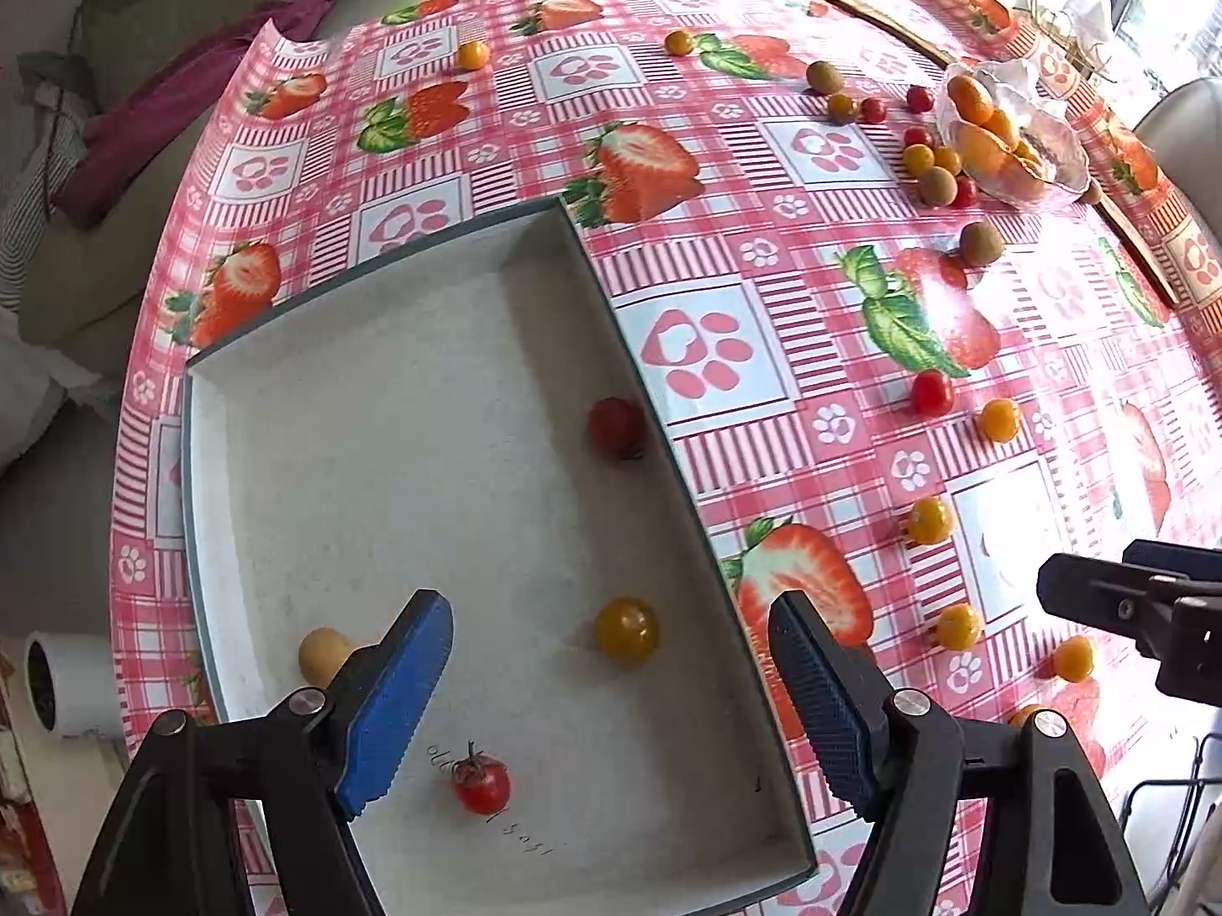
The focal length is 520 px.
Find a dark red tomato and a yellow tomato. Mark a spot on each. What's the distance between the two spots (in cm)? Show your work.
Dark red tomato: pixel (618, 426), depth ≈ 19.4 cm
Yellow tomato: pixel (627, 629), depth ≈ 17.1 cm
Offset across the image ≈ 7.0 cm
Depth offset = 19.4 − 17.1 = 2.3 cm
Straight-line distance = √(offset across the image² + depth offset²) = √(7.0² + 2.3²) = 7.4 cm
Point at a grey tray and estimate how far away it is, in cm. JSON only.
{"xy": [285, 474], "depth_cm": 21.3}
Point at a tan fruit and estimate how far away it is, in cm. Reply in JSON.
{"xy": [324, 651], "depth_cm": 16.8}
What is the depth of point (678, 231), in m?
0.243
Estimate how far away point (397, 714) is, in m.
0.077
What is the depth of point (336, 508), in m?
0.207
